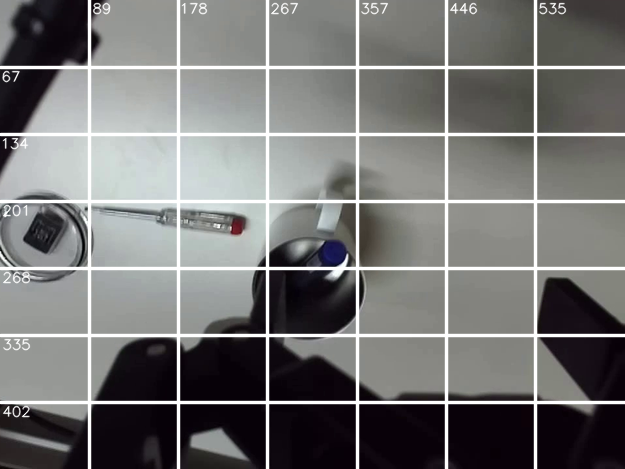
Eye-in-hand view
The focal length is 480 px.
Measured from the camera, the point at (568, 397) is 48.9cm away.
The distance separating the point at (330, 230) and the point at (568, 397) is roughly 33.7cm.
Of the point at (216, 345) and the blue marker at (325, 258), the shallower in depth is the point at (216, 345).
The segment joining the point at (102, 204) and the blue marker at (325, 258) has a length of 22.5cm.
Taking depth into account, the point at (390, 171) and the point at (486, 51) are 12.6cm apart.
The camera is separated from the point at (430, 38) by 39.3cm.
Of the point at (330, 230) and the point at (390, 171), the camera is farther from the point at (390, 171).
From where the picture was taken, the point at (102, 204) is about 43.0cm away.
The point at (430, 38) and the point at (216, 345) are 35.8cm apart.
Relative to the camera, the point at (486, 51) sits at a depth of 39.6cm.
